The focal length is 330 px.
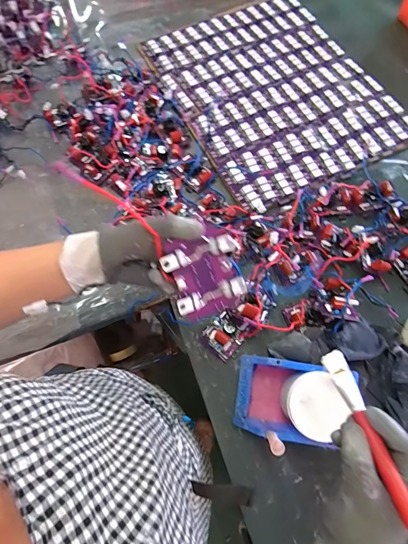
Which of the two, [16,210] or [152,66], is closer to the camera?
[16,210]

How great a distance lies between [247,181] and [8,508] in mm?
690

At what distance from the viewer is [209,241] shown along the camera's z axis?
0.365 meters

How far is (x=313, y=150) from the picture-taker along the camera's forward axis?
780 millimetres

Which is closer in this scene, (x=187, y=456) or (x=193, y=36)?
(x=187, y=456)

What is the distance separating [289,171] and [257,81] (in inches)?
11.76

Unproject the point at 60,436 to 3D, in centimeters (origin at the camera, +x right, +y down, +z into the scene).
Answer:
(-10.4, 12.0, 24.0)

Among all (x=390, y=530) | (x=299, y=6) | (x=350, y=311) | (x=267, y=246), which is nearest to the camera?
(x=390, y=530)

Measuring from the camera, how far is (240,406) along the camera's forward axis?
55.2 centimetres

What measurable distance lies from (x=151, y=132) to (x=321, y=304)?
573mm

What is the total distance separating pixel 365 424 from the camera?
0.318 metres

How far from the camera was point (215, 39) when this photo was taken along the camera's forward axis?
3.072 feet

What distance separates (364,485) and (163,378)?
2.855 feet

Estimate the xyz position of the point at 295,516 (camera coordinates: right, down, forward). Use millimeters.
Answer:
(143, 382, 518)

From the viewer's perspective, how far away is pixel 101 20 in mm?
1029

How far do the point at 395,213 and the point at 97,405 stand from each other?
26.12 inches

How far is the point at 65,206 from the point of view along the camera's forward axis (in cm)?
79.4

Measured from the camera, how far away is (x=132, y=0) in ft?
3.546

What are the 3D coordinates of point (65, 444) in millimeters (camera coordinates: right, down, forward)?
(-99, 123, 237)

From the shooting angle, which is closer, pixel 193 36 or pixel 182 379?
pixel 193 36

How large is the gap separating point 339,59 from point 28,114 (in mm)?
829

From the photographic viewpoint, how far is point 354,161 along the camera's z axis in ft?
2.488

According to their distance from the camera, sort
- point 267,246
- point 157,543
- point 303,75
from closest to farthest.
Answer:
point 157,543, point 267,246, point 303,75
